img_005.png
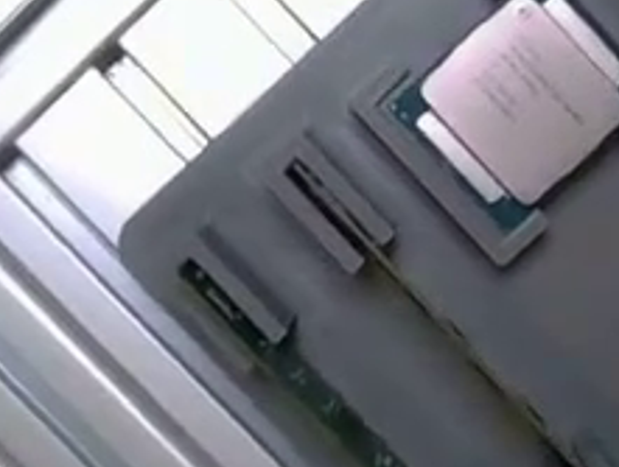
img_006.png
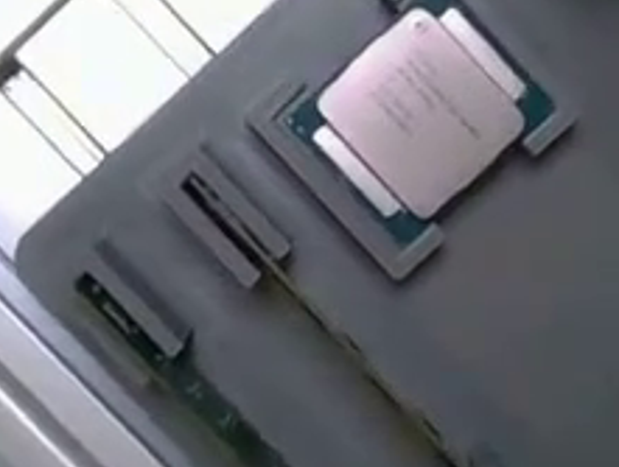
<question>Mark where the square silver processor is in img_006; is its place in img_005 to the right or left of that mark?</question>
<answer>right</answer>
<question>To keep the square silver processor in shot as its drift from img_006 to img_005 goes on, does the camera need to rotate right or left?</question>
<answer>right</answer>
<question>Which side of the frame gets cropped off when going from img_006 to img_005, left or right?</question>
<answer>right</answer>
